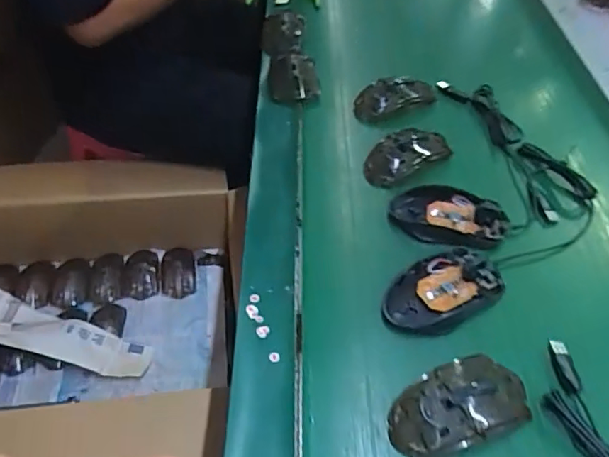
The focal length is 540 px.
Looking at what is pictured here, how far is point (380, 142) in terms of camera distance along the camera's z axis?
0.607 meters

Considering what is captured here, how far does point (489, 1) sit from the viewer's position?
51.82 inches

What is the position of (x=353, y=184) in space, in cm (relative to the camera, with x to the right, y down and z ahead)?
(5.4, -4.9, 59.6)

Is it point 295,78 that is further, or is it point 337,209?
point 295,78

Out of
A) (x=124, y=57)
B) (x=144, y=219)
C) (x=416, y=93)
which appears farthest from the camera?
(x=124, y=57)

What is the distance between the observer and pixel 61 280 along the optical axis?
0.954 m

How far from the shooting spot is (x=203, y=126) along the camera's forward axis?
118.8cm

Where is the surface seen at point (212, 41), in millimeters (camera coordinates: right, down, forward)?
(-181, -366, 1064)

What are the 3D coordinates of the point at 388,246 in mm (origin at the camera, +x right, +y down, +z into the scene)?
(81, 17, 526)

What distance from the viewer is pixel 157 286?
952mm

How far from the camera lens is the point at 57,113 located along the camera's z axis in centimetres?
131.6

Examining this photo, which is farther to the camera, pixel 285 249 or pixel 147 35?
pixel 147 35

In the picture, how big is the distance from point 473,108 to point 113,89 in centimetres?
85.2

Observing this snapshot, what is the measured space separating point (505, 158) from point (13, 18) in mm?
1121

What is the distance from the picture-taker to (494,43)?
1.479 metres

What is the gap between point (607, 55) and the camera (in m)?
0.794

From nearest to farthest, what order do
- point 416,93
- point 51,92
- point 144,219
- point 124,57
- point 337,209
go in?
point 337,209, point 416,93, point 144,219, point 124,57, point 51,92

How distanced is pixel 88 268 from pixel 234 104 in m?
0.431

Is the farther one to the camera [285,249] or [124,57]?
[124,57]

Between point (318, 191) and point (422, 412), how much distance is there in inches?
11.06

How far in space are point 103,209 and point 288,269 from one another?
0.565 meters

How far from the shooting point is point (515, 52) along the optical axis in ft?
4.938

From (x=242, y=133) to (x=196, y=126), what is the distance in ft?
0.338
